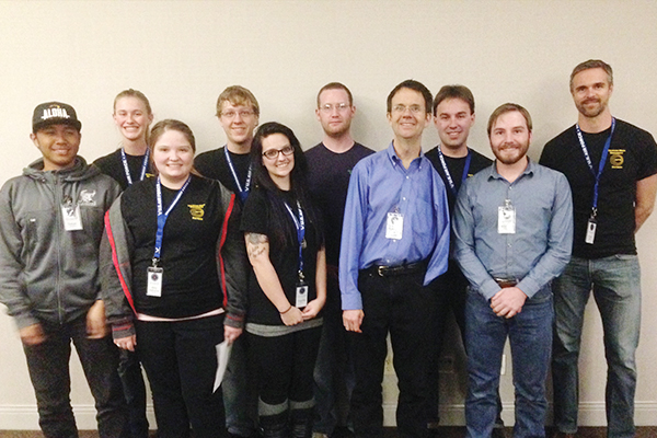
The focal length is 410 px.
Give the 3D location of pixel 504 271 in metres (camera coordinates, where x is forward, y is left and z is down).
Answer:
(2.01, -0.87, 0.26)

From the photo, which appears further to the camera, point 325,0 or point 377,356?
point 325,0

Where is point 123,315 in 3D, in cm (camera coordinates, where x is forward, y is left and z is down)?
(189, 95, 45)

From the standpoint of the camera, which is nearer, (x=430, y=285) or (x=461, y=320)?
(x=430, y=285)

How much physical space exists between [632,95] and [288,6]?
2.26m

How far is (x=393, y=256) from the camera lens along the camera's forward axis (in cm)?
196

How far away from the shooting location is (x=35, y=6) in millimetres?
2562

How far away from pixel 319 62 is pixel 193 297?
165cm

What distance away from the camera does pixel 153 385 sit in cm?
198

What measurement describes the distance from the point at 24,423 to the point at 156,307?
1.82 meters

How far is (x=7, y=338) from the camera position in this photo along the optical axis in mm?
2736

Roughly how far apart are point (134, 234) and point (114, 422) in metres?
1.03

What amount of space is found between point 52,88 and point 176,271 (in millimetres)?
1688

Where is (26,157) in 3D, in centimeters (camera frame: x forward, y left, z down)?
(266, 197, -40)

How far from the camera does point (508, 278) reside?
6.61ft

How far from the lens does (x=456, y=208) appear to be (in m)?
2.15

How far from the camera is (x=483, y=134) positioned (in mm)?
2662

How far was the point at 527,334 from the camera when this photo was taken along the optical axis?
2.04 meters

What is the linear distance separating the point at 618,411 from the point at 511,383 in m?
0.61

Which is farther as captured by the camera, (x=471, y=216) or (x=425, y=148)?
(x=425, y=148)

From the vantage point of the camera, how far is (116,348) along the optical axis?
82.4 inches
